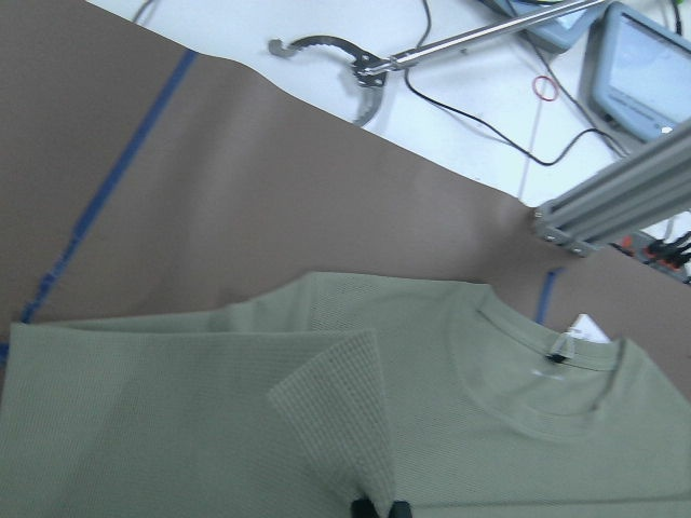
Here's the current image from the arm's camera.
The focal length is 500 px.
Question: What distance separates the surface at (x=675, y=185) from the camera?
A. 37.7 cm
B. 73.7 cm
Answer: A

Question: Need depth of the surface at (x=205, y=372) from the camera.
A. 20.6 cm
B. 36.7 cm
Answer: B

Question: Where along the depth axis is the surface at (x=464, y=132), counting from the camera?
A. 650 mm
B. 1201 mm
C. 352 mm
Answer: A

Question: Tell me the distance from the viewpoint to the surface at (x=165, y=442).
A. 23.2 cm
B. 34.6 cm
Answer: B

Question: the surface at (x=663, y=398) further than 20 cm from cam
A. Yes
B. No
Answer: A

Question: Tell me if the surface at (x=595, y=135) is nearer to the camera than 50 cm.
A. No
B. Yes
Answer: A

